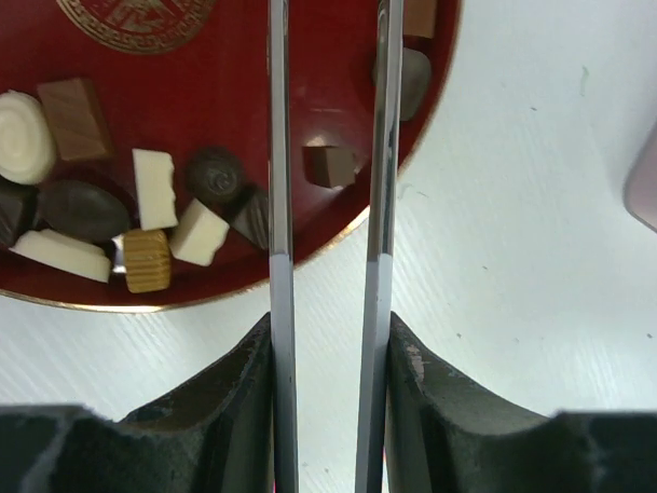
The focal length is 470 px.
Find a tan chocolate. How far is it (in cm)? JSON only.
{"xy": [147, 254], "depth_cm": 21.0}
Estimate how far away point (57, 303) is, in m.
0.204
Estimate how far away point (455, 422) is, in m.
0.064
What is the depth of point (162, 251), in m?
0.214
